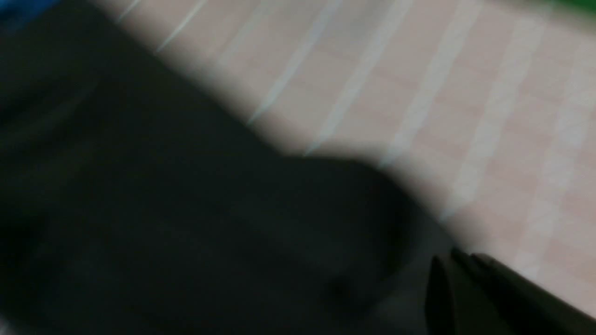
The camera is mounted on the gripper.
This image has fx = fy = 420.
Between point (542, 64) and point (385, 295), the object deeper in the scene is point (542, 64).
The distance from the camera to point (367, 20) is 33 cm.
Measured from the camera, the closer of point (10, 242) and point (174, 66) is point (10, 242).
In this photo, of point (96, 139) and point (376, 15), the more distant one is point (376, 15).
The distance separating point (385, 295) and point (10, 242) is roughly 22 cm.
